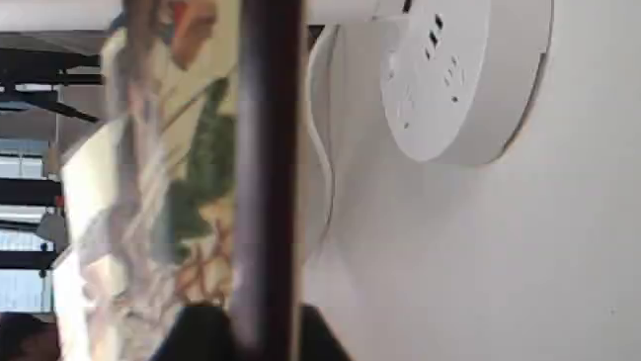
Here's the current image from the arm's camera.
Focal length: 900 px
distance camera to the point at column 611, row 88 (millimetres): 388
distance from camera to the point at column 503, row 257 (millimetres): 472
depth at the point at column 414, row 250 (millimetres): 584
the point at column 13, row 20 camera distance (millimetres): 420
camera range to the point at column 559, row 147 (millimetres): 424
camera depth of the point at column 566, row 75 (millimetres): 419
